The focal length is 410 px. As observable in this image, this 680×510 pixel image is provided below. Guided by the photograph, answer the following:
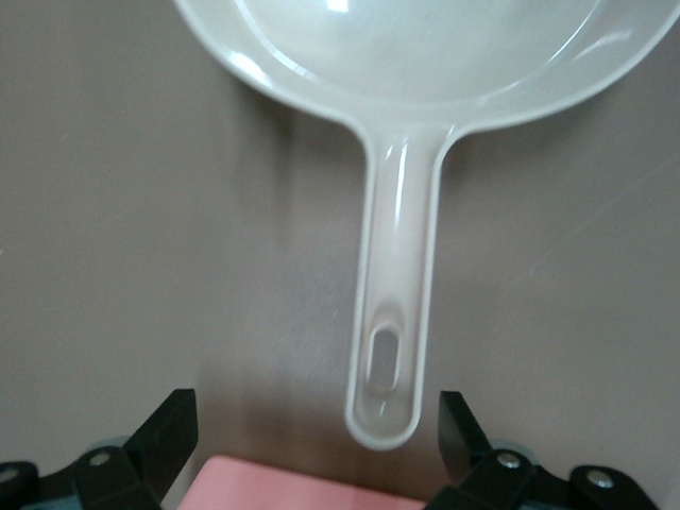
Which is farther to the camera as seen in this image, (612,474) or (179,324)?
(179,324)

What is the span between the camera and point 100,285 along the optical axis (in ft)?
0.851

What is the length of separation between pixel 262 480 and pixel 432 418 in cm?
12.5

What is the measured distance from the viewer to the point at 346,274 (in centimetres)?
24.8

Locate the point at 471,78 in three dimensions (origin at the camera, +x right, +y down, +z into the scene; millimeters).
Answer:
(64, -91, 204)

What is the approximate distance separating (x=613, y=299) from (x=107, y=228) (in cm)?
30.7

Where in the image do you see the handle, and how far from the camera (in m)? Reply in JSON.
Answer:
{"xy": [395, 308], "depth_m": 0.172}

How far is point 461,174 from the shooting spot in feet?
0.747

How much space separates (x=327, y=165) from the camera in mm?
230

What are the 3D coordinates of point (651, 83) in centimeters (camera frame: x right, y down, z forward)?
(15.8, -9.0, 20.9)

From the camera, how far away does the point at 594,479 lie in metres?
0.095

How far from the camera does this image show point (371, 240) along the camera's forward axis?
0.171 metres

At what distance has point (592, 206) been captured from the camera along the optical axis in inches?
9.00

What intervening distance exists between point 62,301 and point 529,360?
302mm

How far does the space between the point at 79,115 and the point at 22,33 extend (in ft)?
0.153

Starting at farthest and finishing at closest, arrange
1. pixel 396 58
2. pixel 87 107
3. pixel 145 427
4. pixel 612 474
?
pixel 87 107 > pixel 396 58 > pixel 145 427 > pixel 612 474

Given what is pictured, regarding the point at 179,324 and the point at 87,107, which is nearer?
the point at 87,107

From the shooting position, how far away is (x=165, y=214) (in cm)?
24.4
